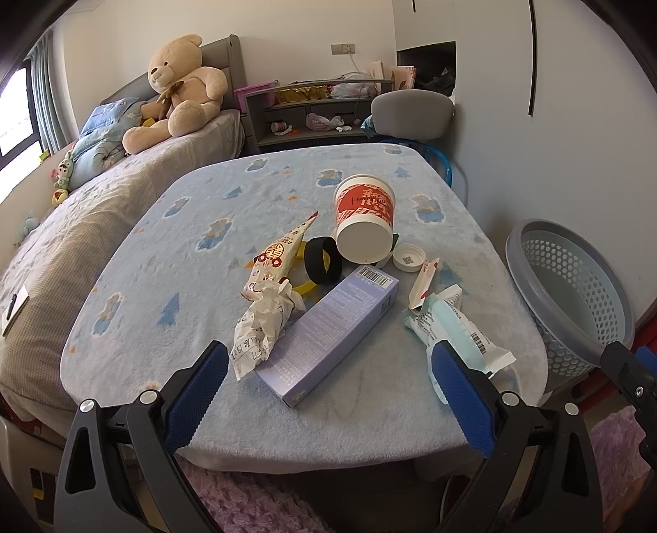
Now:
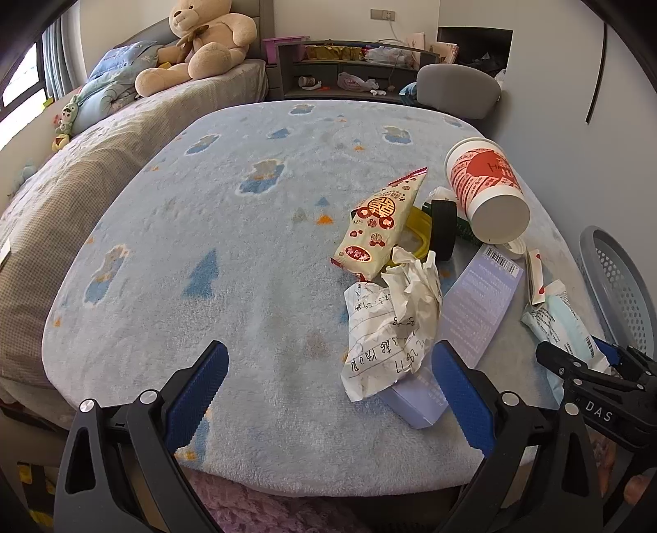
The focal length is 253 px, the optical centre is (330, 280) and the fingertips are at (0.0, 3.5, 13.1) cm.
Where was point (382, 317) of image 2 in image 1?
[250, 326]
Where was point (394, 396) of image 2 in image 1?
[260, 378]
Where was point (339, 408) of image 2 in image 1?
[239, 391]
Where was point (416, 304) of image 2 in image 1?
[255, 315]
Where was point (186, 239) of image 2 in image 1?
[160, 287]
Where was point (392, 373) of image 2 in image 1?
[251, 360]
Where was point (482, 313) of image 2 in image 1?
[337, 320]
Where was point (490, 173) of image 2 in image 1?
[351, 206]
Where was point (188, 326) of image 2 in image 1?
[159, 344]
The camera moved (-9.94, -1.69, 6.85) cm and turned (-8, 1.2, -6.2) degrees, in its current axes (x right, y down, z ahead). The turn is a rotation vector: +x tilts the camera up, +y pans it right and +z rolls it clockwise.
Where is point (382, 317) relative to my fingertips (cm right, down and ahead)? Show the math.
Match in image 1: (250, 326)
Lens distortion: small
With the camera's turn undone = (250, 326) rotated by (8, -1.2, 6.2) degrees = (243, 281)
Disparity in x = 243 - 382 = -139 px
Pixels from centre = 243 - 330 = -87 px
Depth = (focal length * move right - pixels from centre * move ahead) / disparity = (253 * (-9.94) - (-87) * 6.85) / (-139) = (-2514.82 - (-595.95)) / (-139) = -1918.87 / (-139) = 13.8 cm
Right of the camera = (x - centre x) * depth / focal length = (382 - 330) * 13.8 / 253 = 2.8 cm
Down from the camera = (y - centre y) * depth / focal length = (317 - 280) * 13.8 / 253 = 2.0 cm
Offset = (right, down, depth) - fingertips = (2.8, 2.0, 13.8) - (0.0, 3.5, 13.1) = (2.8, -1.5, 0.7) cm
If I closed now, would that point be between the fingertips? maybe
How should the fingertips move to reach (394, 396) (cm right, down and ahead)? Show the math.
Match in image 1: (260, 378)
Lens distortion: too large to triangulate
Estimated depth ~ 12.2 cm
Right of the camera ~ 3.4 cm
Down from the camera ~ 6.2 cm
Offset = (right, down, depth) - fingertips = (3.4, 6.2, 12.2) - (0.0, 3.5, 13.1) = (3.4, 2.7, -0.9) cm
If I closed now, would that point be between the fingertips? no
